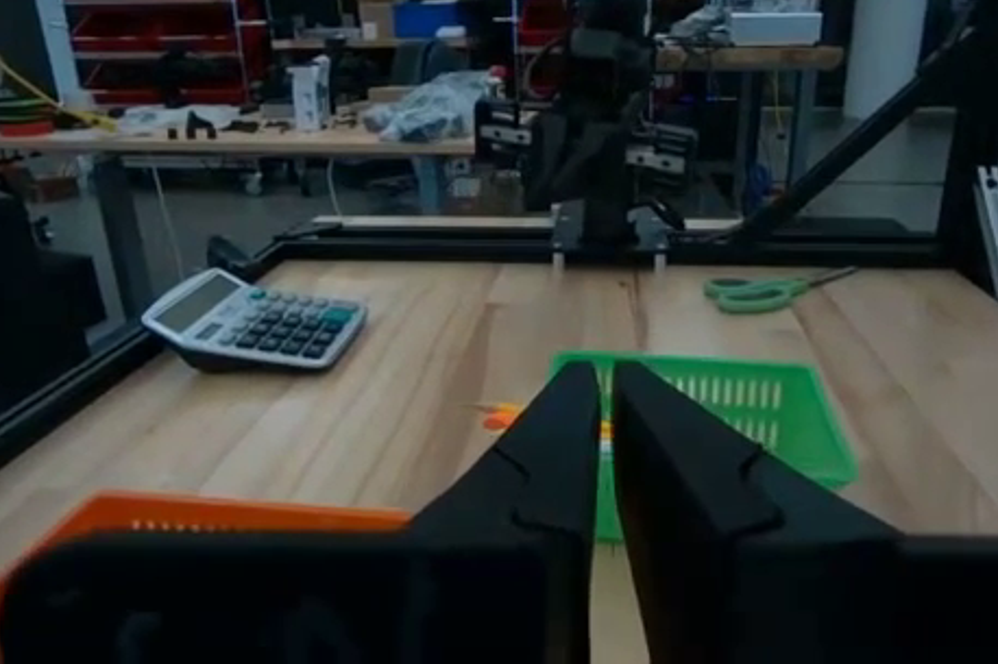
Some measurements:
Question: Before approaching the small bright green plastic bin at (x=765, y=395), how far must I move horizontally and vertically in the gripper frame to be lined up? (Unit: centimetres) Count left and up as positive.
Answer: [-11.7, -15.1]

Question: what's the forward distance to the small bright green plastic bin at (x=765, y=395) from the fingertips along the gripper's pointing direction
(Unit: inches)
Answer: 10.7

